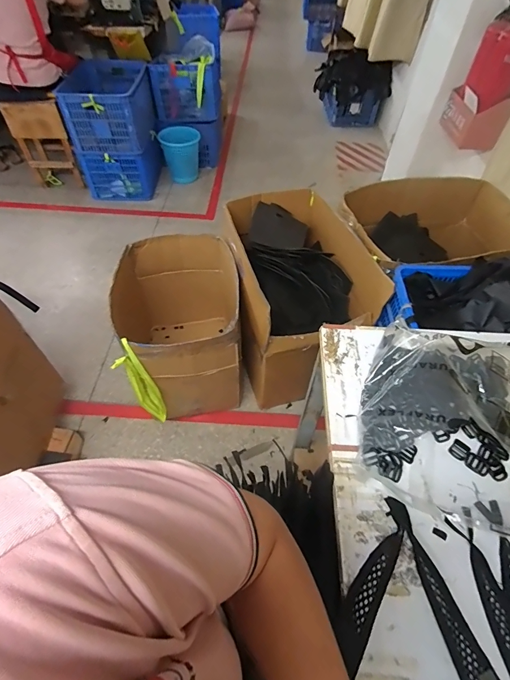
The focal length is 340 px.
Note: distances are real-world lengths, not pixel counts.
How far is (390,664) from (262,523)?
28.1 cm

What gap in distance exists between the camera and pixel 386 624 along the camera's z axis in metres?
0.432

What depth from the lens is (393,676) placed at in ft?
1.323

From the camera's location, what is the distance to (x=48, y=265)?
179.2cm

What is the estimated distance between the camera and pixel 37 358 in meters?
1.099

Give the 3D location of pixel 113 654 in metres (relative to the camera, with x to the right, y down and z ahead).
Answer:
(-0.066, 0.147, 0.161)

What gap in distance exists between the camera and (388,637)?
425 mm

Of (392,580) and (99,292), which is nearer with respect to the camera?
(392,580)

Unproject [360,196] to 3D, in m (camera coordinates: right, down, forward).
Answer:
(0.417, -0.569, 1.359)

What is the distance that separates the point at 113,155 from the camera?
1.920 m

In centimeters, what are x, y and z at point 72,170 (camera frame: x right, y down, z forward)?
(-115.3, -107.1, 216.7)

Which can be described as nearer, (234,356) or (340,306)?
(234,356)

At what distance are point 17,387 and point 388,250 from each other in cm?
155.6

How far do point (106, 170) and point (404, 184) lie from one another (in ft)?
5.318

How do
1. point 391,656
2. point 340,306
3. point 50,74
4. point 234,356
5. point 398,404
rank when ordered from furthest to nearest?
point 50,74, point 340,306, point 234,356, point 398,404, point 391,656

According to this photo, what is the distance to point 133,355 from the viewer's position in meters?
1.011

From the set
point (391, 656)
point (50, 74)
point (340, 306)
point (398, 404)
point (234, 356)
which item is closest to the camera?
point (391, 656)

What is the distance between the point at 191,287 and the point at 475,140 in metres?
1.418

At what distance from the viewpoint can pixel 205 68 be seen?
6.723ft

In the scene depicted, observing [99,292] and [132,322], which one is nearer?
[132,322]

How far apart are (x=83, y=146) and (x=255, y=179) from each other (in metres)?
1.070

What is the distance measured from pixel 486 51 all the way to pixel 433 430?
1.615 m

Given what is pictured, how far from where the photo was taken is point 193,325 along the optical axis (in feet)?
5.340
